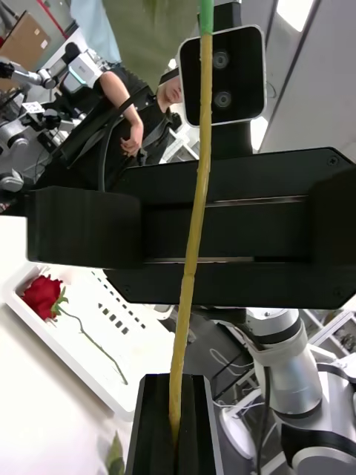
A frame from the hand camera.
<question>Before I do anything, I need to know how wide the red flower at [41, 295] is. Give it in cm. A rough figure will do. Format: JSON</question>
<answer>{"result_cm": 6}</answer>
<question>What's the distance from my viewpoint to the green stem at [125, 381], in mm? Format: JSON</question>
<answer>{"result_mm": 672}</answer>
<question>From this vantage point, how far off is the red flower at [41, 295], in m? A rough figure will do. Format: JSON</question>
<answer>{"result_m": 0.58}</answer>
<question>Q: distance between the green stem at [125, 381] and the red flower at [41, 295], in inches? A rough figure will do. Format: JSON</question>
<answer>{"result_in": 11}</answer>
